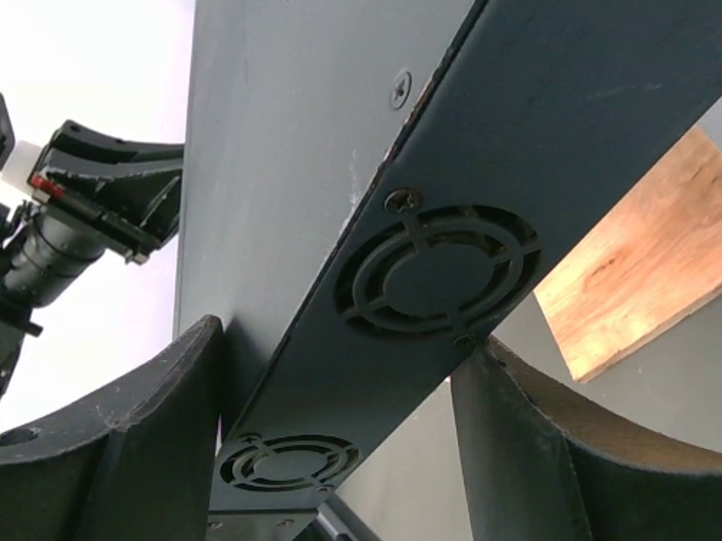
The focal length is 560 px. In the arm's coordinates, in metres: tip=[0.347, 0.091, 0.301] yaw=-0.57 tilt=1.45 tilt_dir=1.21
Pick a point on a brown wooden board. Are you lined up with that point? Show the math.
Brown wooden board: at (705, 220)
Where the gripper would land if lowered straight down: (344, 326)
Gap right in the picture: about -0.025 m (measured in the arm's xy plane; from this camera angle, the point appears right of the landing spot)
Gap up in the picture: about 0.121 m
Picture right, in the arm's axes = (cos(yaw), sin(yaw)) = (cos(-0.57), sin(-0.57)) = (0.842, -0.540)
Picture up, in the arm's axes = (-sin(yaw), cos(yaw)) = (0.540, 0.842)
Move = gap right * picture right + gap up * picture up = -0.025 * (0.842, -0.540) + 0.121 * (0.540, 0.842) = (0.044, 0.115) m
Goal = tip + move = (0.347, 0.091) + (0.044, 0.115) = (0.391, 0.206) m
Distance to move = sqrt(0.044^2 + 0.115^2) = 0.123 m
Lined up (within 0.02 m)? 0.123 >= 0.02, so no
